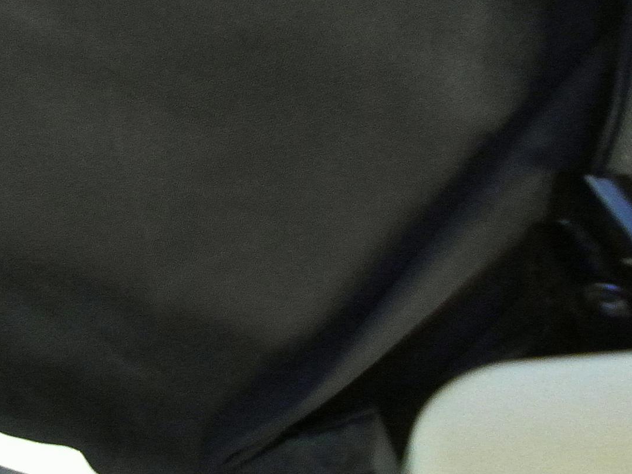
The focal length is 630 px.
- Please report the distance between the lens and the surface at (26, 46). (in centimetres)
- I'd say 18.8 centimetres.
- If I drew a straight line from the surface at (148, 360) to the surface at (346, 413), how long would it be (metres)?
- They're about 0.091 metres apart.
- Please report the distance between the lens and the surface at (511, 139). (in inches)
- The surface at (511, 139) sits about 7.2 inches away.
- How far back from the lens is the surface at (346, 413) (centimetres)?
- I'd say 27.7 centimetres.
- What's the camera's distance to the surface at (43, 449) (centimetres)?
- It's roughly 36.8 centimetres from the lens.
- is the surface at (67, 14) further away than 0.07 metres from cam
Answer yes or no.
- yes
